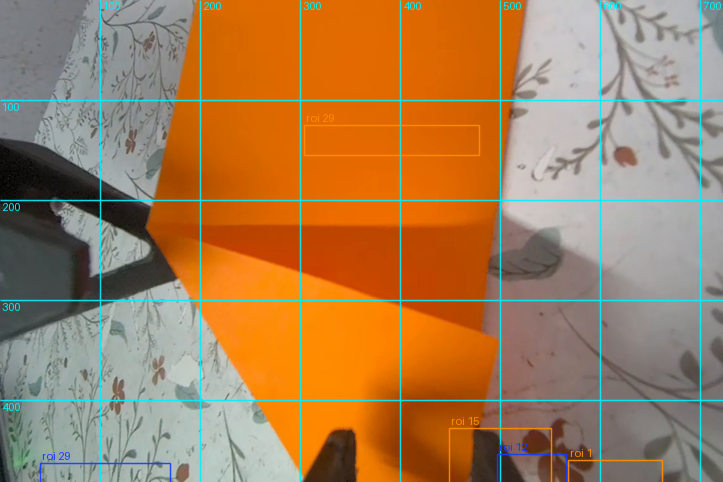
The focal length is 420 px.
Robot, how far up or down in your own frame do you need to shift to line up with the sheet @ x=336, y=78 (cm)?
Go 6.6cm up.
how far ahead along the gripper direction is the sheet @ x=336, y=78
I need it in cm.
Estimated 6.8cm.
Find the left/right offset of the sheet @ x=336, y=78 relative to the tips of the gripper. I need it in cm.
It's 2.1cm left.
